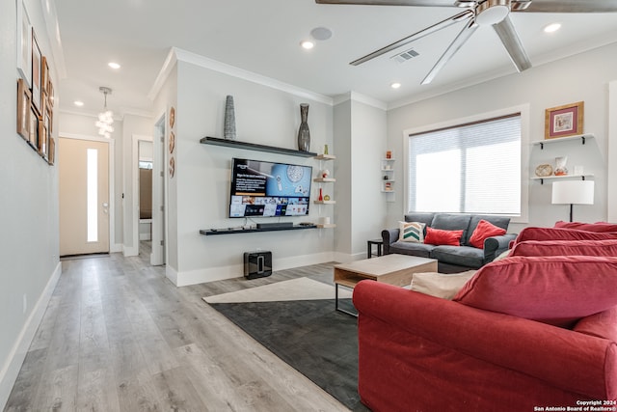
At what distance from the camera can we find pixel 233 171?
4.15m

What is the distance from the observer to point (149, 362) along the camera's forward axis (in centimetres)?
203

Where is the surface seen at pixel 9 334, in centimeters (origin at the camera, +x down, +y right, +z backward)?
(74, -174, -173)

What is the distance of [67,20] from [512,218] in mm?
5895

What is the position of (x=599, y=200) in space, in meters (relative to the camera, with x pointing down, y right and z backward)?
(-0.07, 3.41, -3.51)

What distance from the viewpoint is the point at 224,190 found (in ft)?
13.9

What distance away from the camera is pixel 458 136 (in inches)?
194

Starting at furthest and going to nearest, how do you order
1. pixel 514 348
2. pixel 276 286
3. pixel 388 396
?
pixel 276 286 > pixel 388 396 > pixel 514 348

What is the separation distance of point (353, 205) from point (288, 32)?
9.35 ft

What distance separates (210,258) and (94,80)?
3.31 m

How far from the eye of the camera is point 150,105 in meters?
5.69

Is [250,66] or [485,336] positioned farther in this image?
[250,66]

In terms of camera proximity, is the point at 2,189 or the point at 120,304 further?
the point at 120,304

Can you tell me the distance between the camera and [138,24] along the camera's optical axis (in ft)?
10.5

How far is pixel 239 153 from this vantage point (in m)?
4.37

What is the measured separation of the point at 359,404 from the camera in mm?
1589

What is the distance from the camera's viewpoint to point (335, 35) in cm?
342

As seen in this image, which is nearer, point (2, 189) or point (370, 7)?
point (2, 189)

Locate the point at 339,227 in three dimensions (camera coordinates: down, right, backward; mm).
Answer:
(383, 566, -5402)

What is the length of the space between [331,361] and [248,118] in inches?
141

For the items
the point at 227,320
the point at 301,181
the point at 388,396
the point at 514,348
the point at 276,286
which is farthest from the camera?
the point at 301,181

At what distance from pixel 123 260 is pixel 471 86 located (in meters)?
6.68

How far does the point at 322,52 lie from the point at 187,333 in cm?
350
